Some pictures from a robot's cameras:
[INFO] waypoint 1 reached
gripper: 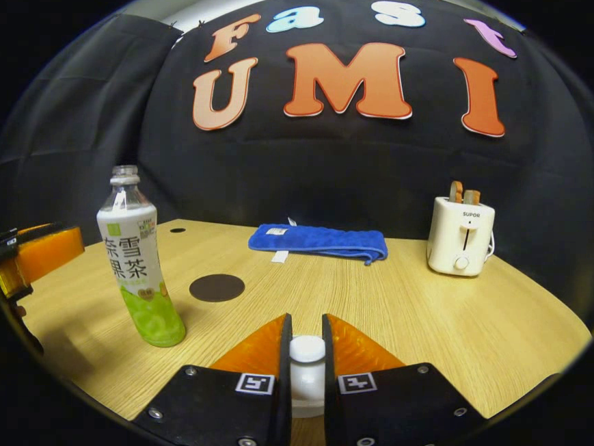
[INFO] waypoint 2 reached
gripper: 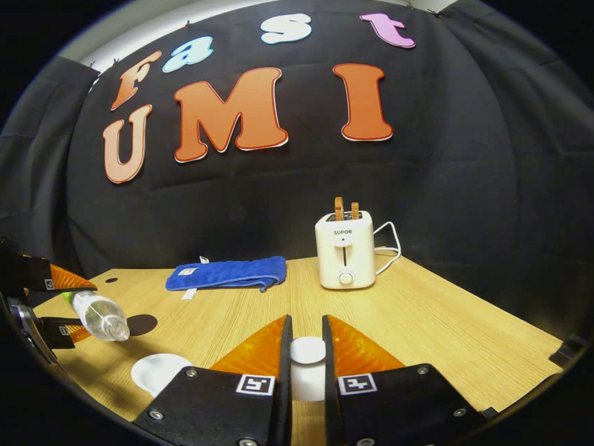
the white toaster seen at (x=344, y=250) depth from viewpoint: 40.4 cm
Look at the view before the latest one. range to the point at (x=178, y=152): 70.6 cm
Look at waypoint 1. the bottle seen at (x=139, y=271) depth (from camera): 14.0 cm
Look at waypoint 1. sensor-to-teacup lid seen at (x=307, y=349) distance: 10.5 cm
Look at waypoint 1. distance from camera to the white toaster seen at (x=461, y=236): 31.8 cm
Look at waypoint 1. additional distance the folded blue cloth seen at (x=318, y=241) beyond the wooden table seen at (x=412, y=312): 25.7 cm
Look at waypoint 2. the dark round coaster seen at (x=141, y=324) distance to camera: 30.8 cm
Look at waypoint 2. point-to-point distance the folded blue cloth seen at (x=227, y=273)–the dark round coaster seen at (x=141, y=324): 26.4 cm
